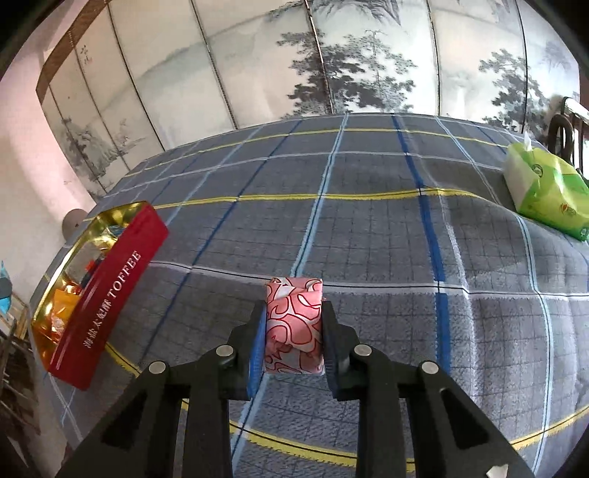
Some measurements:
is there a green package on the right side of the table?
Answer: yes, at the right edge
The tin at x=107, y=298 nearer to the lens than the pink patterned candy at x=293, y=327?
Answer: No
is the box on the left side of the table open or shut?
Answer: open, contents visible
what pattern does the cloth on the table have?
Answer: It's a grey plaid with blue, yellow and white lines crossing it.
